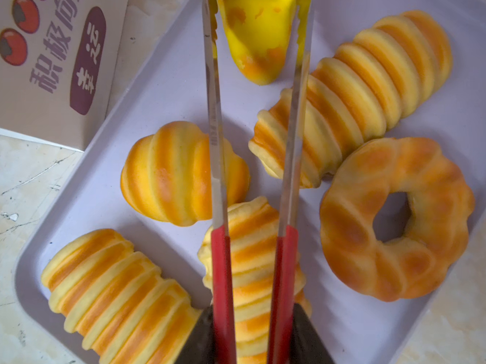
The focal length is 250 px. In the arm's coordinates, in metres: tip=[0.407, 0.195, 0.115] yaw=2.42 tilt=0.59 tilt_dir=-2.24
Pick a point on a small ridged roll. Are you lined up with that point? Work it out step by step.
Small ridged roll: pixel (170, 173)
Where the gripper would land: (248, 326)
Gap right in the picture ≈ -0.049 m
Gap up in the picture ≈ 0.063 m
Picture right, in the arm's axes = (cos(yaw), sin(yaw)) = (cos(2.42), sin(2.42)) = (-0.751, 0.661)
Picture up, in the arm's axes = (-sin(yaw), cos(yaw)) = (-0.661, -0.751)
Move = gap right × picture right + gap up × picture up = -0.049 × (-0.751, 0.661) + 0.063 × (-0.661, -0.751) = (-0.005, -0.080) m
Target = tip + move = (0.407, 0.195) + (-0.005, -0.080) = (0.402, 0.115) m
Distance to move = √((-0.005)² + (-0.080)²) = 0.080 m
Lined up (within 0.02 m)? 0.080 ≥ 0.02, so no
